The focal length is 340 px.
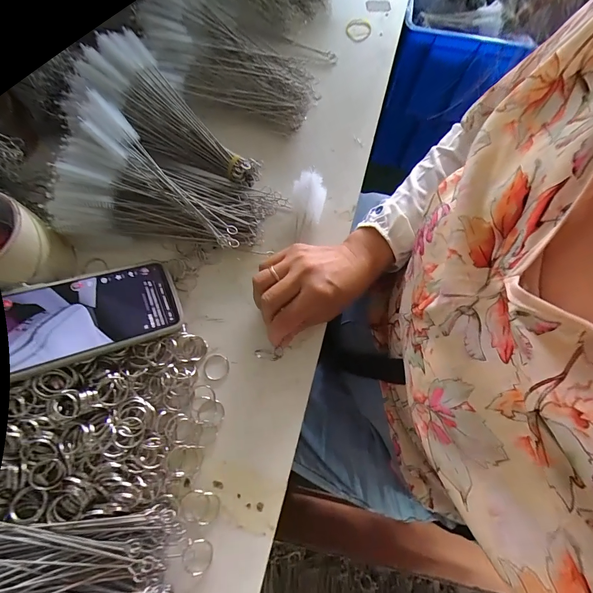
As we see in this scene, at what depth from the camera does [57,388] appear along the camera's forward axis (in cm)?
29.0

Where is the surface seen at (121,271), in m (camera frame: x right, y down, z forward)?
(-0.171, -0.024, 0.329)

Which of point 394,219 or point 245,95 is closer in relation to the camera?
point 394,219

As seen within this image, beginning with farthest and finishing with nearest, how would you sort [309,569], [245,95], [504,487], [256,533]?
[309,569]
[245,95]
[256,533]
[504,487]

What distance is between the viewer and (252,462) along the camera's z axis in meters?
0.304

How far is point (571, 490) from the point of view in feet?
0.479

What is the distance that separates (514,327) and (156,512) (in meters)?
0.300

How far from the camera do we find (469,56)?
33.39 inches

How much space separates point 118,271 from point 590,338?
0.357m

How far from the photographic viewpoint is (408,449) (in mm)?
328

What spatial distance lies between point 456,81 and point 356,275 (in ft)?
2.904

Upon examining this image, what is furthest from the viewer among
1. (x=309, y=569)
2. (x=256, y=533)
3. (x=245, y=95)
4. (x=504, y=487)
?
(x=309, y=569)

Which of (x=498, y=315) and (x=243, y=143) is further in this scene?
(x=243, y=143)

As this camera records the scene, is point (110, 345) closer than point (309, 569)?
Yes

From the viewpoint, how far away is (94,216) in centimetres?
33.0

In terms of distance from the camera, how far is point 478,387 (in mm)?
190

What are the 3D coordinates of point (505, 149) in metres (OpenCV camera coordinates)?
(0.131, -0.092, 0.210)

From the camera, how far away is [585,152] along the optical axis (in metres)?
0.165

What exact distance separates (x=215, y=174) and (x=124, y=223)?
111 mm

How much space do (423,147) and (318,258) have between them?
0.951 m

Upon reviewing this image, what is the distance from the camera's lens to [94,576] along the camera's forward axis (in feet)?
0.837

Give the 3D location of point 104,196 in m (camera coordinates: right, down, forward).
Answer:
(-0.187, -0.097, 0.328)

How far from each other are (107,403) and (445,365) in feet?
0.896
